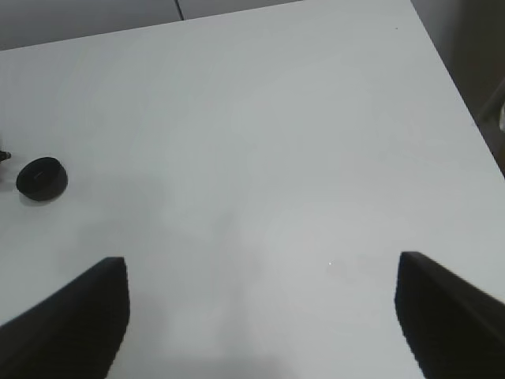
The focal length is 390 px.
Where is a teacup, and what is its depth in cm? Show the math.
Pixel: (42, 179)
Endpoints: (29, 163), (56, 197)
Span in pixels = √((56 − 29)² + (197 − 163)²) = 43 px
True span ≈ 5.3 cm
Depth = focal length × true span / span in pixels = 390 × 5.3 / 43 = 48.1 cm
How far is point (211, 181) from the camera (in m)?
0.452
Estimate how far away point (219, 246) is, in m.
0.401
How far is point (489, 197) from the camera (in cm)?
41.2
